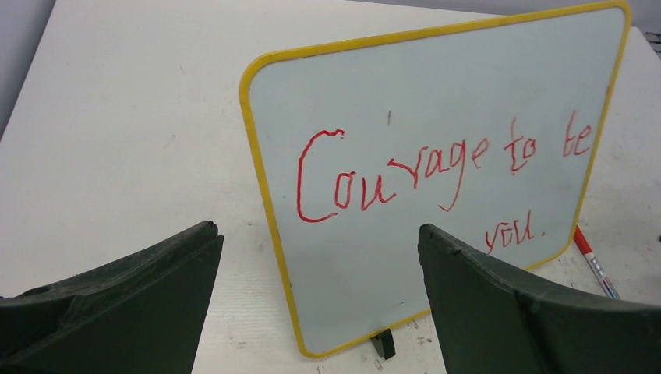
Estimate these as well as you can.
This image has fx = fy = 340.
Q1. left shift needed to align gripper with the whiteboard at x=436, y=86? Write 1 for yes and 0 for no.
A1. 0

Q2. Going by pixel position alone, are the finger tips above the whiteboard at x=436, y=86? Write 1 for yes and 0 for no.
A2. 0

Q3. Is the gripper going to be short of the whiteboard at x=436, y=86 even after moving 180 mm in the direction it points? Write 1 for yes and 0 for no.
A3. 0

